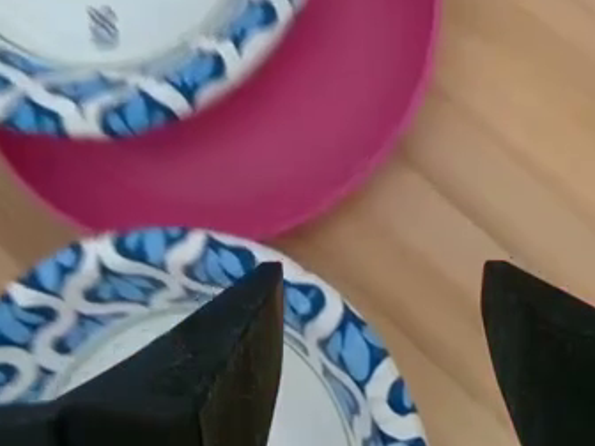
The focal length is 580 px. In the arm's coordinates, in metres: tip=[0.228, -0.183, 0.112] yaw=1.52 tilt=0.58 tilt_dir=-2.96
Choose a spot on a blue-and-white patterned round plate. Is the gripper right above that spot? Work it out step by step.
Blue-and-white patterned round plate: pixel (309, 407)
Going straight down, the gripper lands at: (409, 290)
Gap right in the image: about -0.039 m
Gap up in the image: about -0.045 m
Image right, in the arm's axes = (cos(yaw), sin(yaw)) = (cos(1.52), sin(1.52)) = (0.051, 0.999)
Image up, in the arm's axes = (-sin(yaw), cos(yaw)) = (-0.999, 0.051)
Move = gap right * image right + gap up * image up = -0.039 * (0.051, 0.999) + (-0.045) * (-0.999, 0.051) = (0.043, -0.041) m
New position = tip + move = (0.228, -0.183) + (0.043, -0.041) = (0.271, -0.224) m
Length of the move = sqrt(0.043^2 + (-0.041)^2) = 0.059 m
Lined up (within 0.02 m)? 0.059 >= 0.02, so no
